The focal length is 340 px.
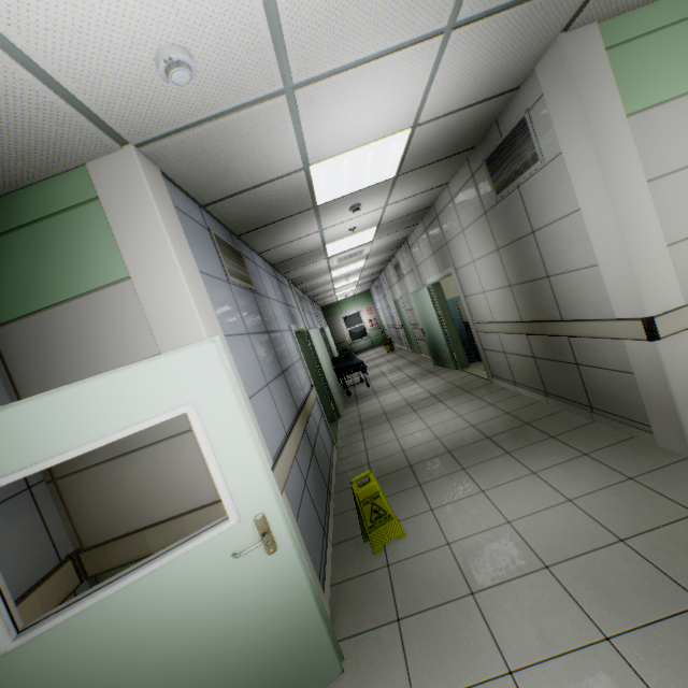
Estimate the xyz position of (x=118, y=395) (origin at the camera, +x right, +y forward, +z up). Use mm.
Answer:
(-1088, 1661, -247)

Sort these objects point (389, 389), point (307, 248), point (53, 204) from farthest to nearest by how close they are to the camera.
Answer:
1. point (389, 389)
2. point (307, 248)
3. point (53, 204)

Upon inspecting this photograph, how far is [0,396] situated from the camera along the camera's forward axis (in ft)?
6.77

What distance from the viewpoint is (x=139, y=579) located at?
162 centimetres

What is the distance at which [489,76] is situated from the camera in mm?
2658

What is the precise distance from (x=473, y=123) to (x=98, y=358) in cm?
377

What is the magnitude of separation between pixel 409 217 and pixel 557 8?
4.04m

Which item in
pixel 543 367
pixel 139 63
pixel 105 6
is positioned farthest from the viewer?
pixel 543 367

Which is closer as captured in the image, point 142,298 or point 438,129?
point 142,298

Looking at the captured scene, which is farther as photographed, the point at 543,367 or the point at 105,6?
the point at 543,367

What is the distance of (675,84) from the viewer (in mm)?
2516

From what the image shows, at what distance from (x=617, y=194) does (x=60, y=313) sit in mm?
3862

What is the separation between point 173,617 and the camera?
5.45 ft

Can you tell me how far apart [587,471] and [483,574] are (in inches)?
54.4

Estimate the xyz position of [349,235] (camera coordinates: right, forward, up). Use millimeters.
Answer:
(102, 5945, 1867)

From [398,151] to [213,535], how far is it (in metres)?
3.49

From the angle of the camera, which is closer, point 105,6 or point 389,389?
point 105,6

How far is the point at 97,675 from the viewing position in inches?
60.1

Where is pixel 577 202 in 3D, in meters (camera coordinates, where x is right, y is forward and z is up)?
(1.94, 2.85, 1.17)

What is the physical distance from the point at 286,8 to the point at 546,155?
2504 millimetres

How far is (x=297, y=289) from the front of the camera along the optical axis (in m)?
9.39

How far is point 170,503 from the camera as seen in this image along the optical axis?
84.7 inches

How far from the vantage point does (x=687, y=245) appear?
102 inches
